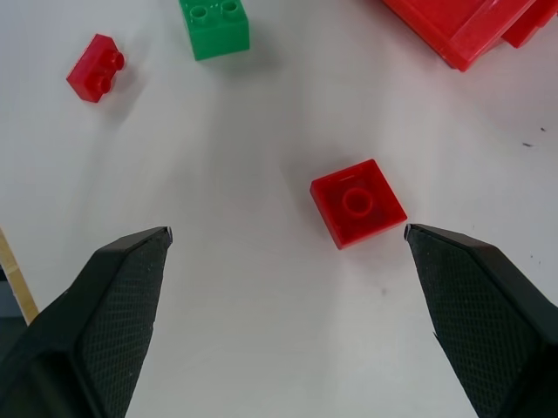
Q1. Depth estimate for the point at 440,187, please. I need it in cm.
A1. I'd say 17.1 cm.

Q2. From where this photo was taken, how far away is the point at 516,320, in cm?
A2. Looks like 6.0 cm.

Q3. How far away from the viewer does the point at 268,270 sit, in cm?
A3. The depth is 15.7 cm.

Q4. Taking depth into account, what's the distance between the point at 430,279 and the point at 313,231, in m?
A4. 0.077 m or so.

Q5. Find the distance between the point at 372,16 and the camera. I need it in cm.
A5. 21.5 cm or so.

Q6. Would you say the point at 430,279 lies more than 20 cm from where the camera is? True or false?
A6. false

